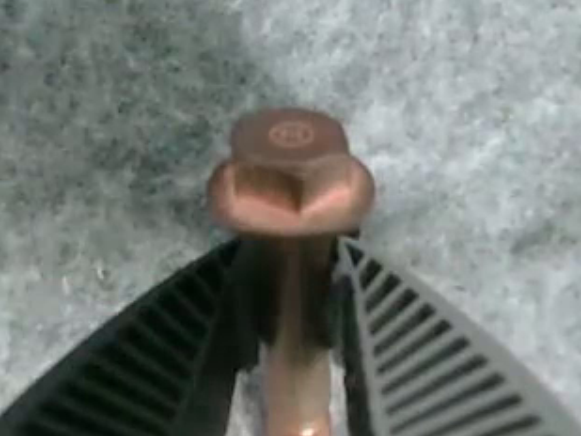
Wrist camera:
Q: Is the surface at (12, 282) less than 8 cm out from the lens?
A: No
B: Yes
A: A
Q: Estimate the real-world distance between the surface at (204, 205) and the surface at (350, 77).
A: 3.1 cm
B: 5.0 cm
C: 8.0 cm
D: 12.8 cm
A: A
Q: If I'm looking through this camera, how far away is the surface at (204, 205)?
A: 13.5 cm
B: 6.9 cm
A: A
Q: Tell me: the surface at (350, 77) or the surface at (200, 365), which is nearer the camera?
A: the surface at (200, 365)
B: the surface at (350, 77)
A: A
Q: Distance of the surface at (258, 384) from the lens?
A: 61.1 cm
B: 14.1 cm
C: 127.3 cm
D: 29.3 cm
A: B
Q: Guess how far the surface at (408, 79) is from the lens.
A: 22.7 cm
B: 12.6 cm
A: B
